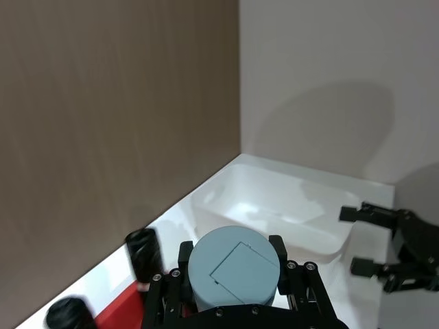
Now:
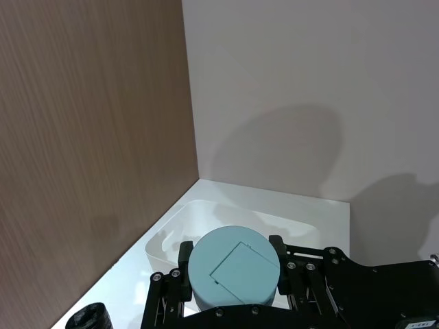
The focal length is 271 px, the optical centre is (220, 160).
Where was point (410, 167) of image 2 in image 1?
out of view
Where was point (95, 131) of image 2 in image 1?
[153, 89]
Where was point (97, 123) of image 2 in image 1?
[155, 82]
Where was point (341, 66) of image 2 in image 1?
[399, 39]
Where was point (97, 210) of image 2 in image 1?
[148, 163]
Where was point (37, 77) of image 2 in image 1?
[110, 33]
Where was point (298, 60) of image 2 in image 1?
[352, 33]
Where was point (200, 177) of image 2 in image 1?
[242, 152]
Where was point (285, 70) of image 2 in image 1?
[337, 43]
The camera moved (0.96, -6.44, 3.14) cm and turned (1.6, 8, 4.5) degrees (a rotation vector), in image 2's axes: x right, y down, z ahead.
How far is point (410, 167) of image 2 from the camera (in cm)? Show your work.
In image 1: out of view, so can't triangulate
Depth by eye ≈ 68.7 cm
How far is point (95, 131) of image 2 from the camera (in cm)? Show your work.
In image 1: (153, 89)
Lens distortion: small
With the camera's turn undone = (153, 89) rotated by (-1.6, -8, -4.5) degrees = (106, 101)
Shift in y = 101 - 131 = -30 px
Pixels from centre = 101 - 160 = -59 px
Depth = (focal length * move down - pixels from centre * move ahead) / shift = (271 * (-6.44) - (-59) * 3.14) / (-30) = (-1745.24 - (-185.26)) / (-30) = -1559.98 / (-30) = 52.0 cm
